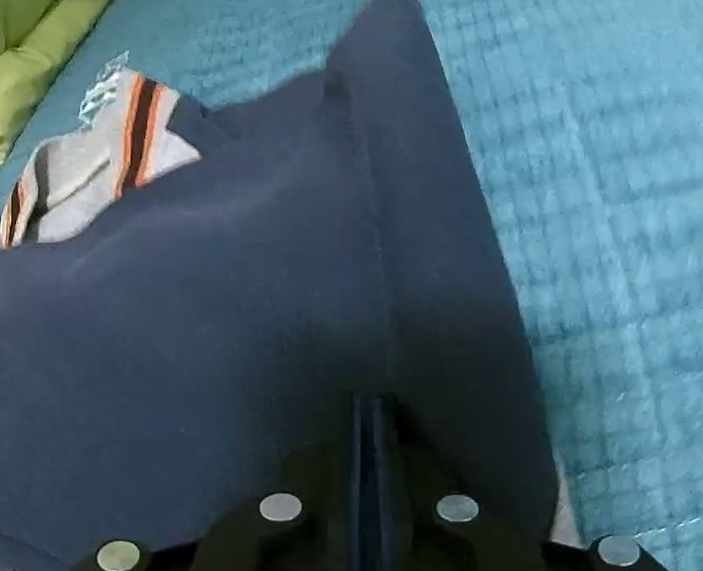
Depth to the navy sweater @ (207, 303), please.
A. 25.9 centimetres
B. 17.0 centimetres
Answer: B.
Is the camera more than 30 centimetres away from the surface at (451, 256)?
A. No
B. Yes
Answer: A.
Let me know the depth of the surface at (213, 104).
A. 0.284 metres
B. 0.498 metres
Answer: A.
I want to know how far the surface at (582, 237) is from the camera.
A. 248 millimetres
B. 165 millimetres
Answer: B.
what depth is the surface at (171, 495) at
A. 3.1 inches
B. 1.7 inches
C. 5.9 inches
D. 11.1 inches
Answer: C.
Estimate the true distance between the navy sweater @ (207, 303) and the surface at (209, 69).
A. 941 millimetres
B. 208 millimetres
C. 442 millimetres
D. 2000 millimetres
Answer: B.
